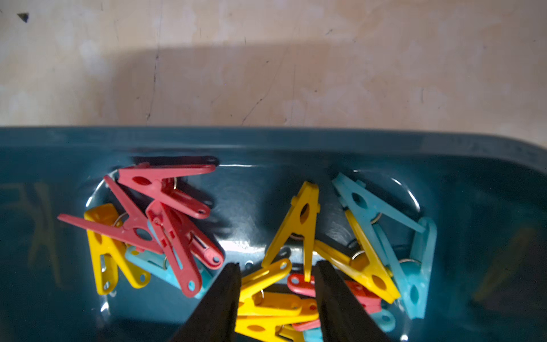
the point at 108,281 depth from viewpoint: 5.2 inches
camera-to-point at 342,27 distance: 4.3 inches
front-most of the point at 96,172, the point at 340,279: The point at 340,279
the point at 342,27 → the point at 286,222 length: 4.4 inches
